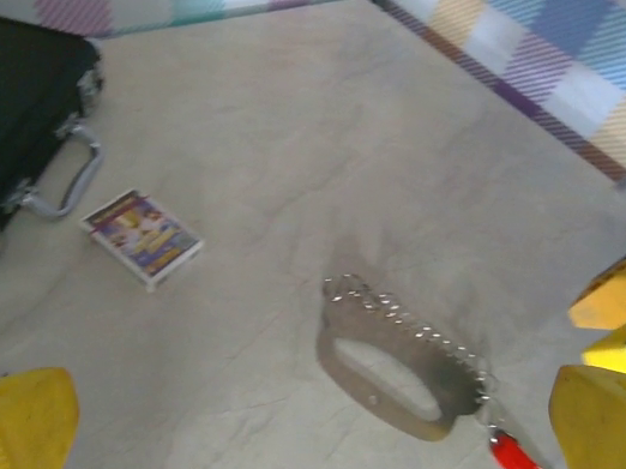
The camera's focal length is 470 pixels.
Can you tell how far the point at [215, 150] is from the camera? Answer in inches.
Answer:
Around 19.8 inches.
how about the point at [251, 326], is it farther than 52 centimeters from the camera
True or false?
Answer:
false
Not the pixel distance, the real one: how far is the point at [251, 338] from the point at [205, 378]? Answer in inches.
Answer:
Around 1.9 inches, point to point.
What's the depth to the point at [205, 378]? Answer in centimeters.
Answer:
Its depth is about 35.2 centimeters.
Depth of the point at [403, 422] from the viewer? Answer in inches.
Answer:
Approximately 14.4 inches.
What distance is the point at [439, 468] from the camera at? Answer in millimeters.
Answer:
That's 350 millimeters.
